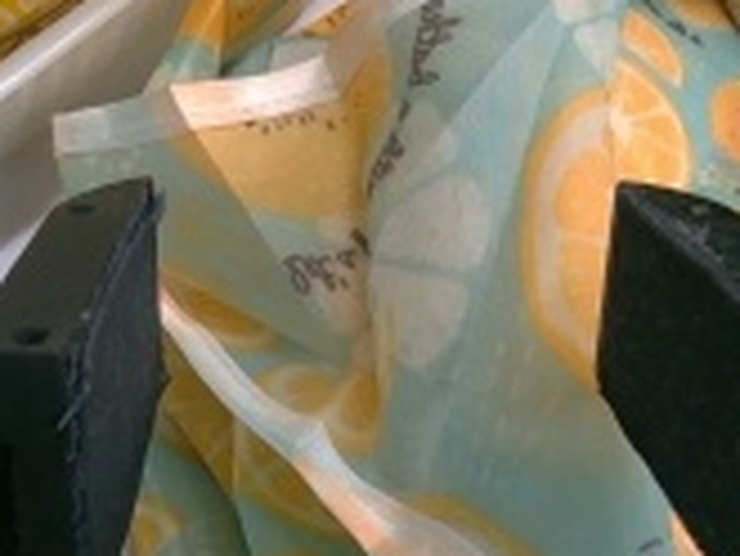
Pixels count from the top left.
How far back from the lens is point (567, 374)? 11.2 centimeters
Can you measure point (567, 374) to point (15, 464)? 6.3 centimeters
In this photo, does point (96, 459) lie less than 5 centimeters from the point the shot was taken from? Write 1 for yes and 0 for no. 0
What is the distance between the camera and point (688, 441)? 8.6 centimeters
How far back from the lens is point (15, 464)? 7.2 centimeters
